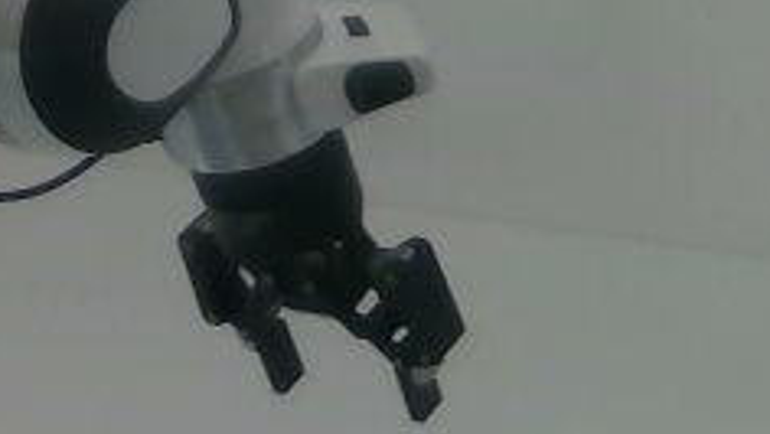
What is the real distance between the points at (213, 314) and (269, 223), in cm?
12.1
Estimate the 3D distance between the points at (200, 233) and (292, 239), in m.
0.090
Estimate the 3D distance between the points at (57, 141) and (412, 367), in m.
0.246
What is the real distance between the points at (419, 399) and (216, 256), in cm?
12.6
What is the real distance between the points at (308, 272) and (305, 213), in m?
0.046
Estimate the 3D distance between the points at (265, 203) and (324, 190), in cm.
2.9
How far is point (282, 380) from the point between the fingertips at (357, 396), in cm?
4.3
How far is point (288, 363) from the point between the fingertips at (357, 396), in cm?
4.4
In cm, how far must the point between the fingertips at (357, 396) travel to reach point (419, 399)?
5.0
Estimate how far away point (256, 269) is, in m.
0.983
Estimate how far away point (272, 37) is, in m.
0.869
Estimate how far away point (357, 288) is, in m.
0.957
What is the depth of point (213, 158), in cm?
89.2
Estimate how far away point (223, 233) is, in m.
0.935
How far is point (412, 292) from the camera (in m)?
0.938
